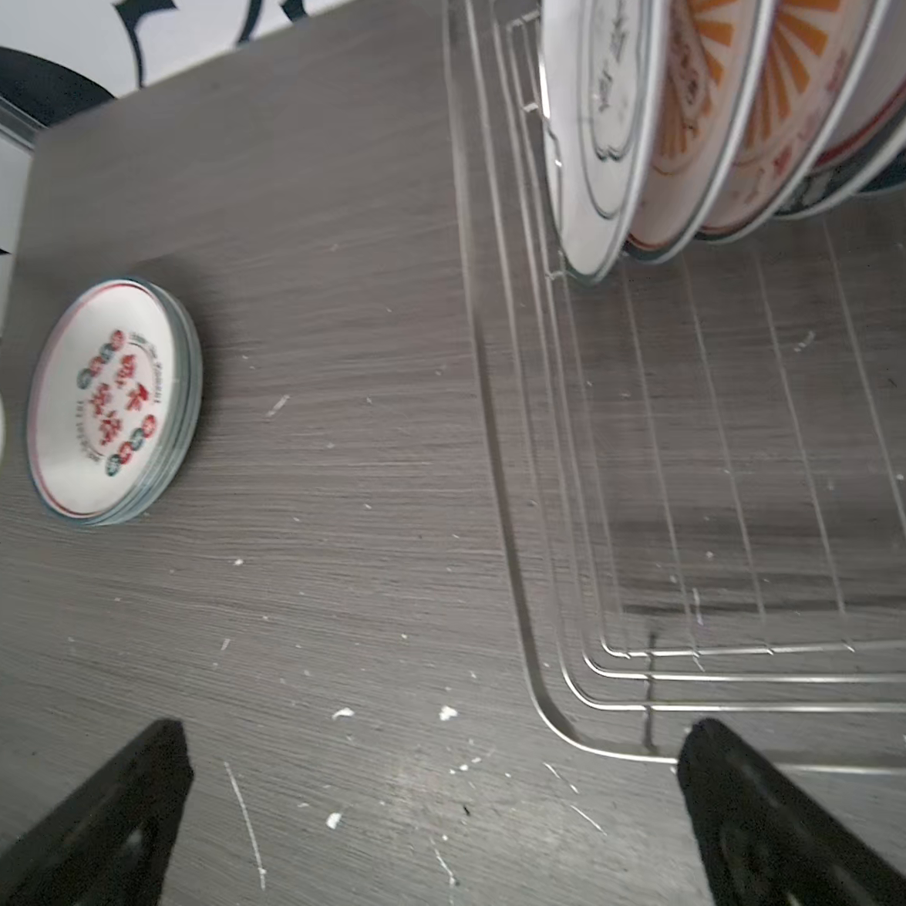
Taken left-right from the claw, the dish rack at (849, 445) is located 20.0 cm right.
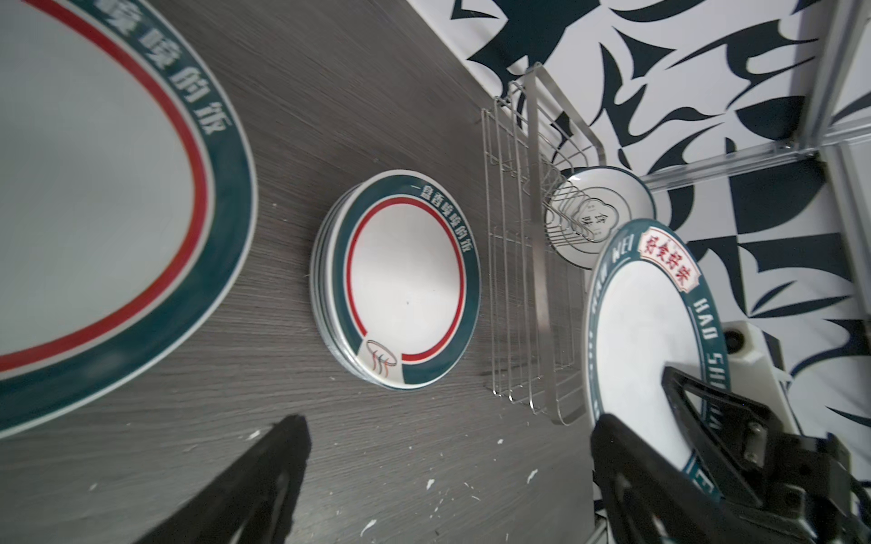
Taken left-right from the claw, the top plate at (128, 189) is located 16.1 cm left.
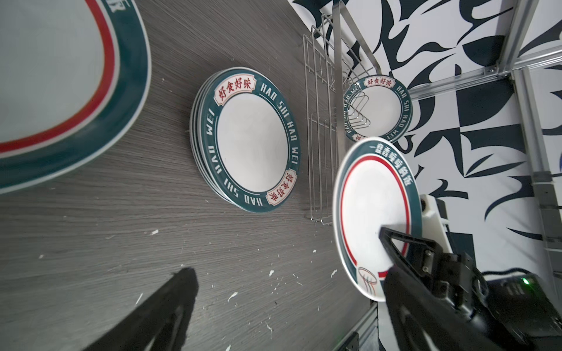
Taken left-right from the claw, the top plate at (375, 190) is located 12.0 cm right.
